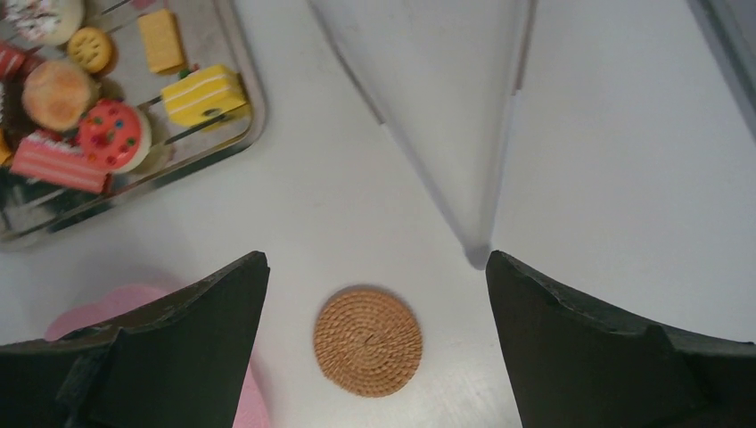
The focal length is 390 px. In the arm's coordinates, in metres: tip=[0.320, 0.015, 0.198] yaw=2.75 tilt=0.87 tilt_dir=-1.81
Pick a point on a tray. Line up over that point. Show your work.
Tray: pixel (43, 209)
Spot straight below the gripper: (415, 225)
Offset right in the image: about -0.396 m
Offset up in the image: about 0.012 m
Image right, in the arm's axes = (cos(yaw), sin(yaw)) = (cos(2.75), sin(2.75)) = (-0.924, 0.382)
Image up, in the arm's axes = (-sin(yaw), cos(yaw)) = (-0.382, -0.924)
Move = offset right * image right + offset up * image up = -0.396 * (-0.924, 0.382) + 0.012 * (-0.382, -0.924) = (0.361, -0.162) m
Target = tip + move = (0.320, 0.015) + (0.361, -0.162) = (0.681, -0.147) m
Length of the move = sqrt(0.361^2 + (-0.162)^2) = 0.396 m
Lined up already (within 0.02 m)? 0.396 >= 0.02, so no
